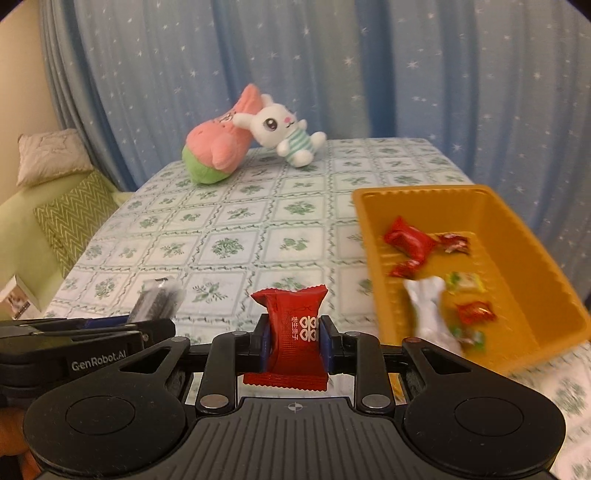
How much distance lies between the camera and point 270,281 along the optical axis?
1.102 ft

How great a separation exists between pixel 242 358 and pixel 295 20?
0.880 meters

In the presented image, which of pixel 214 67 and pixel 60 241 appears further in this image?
pixel 60 241

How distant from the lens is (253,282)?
339 mm

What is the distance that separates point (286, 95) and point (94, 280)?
28.58 inches

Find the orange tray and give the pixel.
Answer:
(373, 236)

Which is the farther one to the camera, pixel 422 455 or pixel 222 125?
pixel 222 125

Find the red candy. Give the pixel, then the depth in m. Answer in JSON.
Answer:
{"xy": [294, 334], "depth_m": 0.127}

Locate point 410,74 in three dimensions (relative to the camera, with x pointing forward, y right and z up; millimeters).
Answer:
(602, 323, 504)

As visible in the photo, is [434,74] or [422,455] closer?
[422,455]

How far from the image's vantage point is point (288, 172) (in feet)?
1.877

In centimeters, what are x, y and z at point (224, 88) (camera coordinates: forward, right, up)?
(82.2, -24.1, 58.5)

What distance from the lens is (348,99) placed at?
0.647m

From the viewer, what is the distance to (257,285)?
33.3cm

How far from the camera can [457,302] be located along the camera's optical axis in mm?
263

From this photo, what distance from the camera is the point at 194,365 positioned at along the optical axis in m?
0.084

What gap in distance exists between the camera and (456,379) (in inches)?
2.36

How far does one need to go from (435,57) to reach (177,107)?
89.3cm

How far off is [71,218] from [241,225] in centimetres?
104.0
